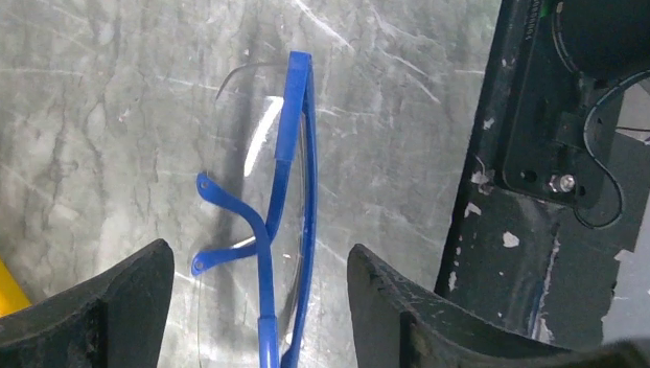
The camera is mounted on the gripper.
Determine whether the spot at pixel 7,8 or the spot at pixel 503,227 is closer to the camera. spot at pixel 7,8
What distance separates the spot at pixel 558,214 from the camera? Use centimetres. Roughly is fine. Just the number. 28
How far from the spot at pixel 247,133 is the spot at pixel 558,214? Use centimetres. Roughly is fine. Just the number. 19
